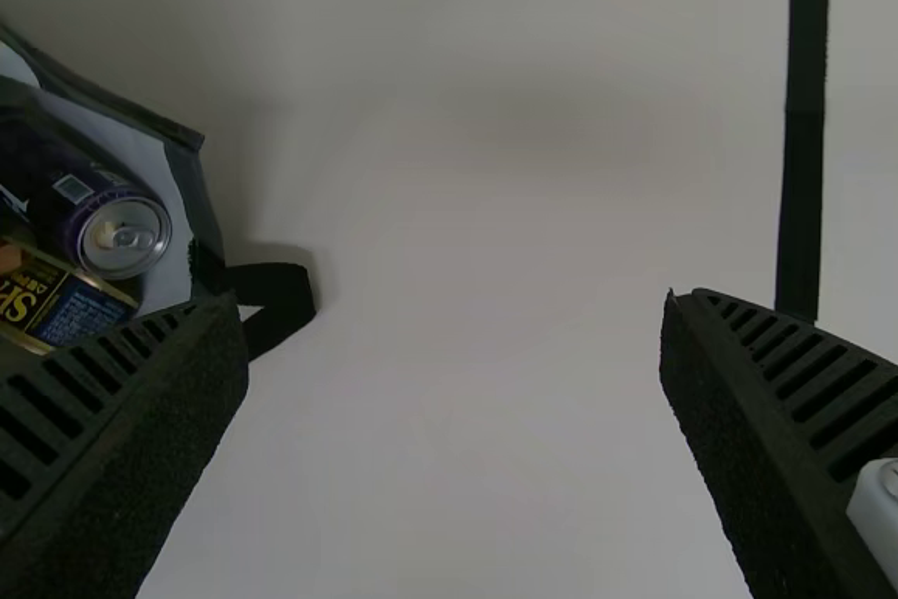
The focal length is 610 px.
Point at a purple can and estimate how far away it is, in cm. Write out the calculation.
Position in the image: (112, 228)
Opposite edges: (41, 235), (98, 163)
Size in pixels = √((98 - 41)² + (235 - 163)²) = 92 px
Actual size ≈ 5.2 cm
Distance from the camera = focal length · actual size / size in pixels = 610 · 5.2 / 92 = 34.5 cm
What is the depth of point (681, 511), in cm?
28.7
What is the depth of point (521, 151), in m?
0.343
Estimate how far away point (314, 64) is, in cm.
39.2
